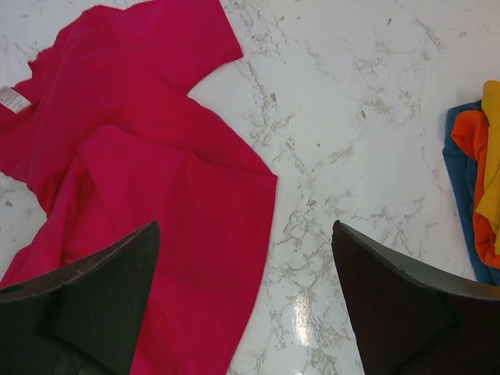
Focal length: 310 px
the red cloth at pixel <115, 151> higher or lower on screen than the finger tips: higher
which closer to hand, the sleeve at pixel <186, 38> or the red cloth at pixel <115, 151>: the red cloth
